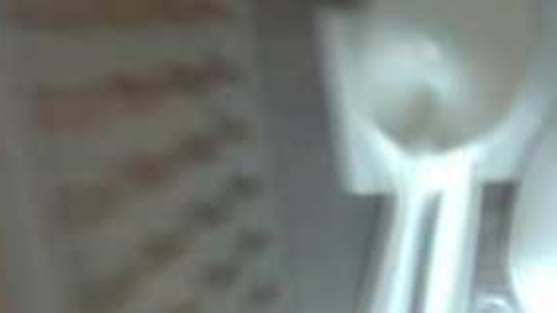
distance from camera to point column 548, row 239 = 14.4 cm.
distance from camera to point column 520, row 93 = 14.9 cm.
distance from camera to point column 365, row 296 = 17.0 cm.
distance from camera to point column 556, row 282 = 14.7 cm.
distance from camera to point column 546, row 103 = 14.8 cm.
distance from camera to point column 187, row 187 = 17.9 cm.
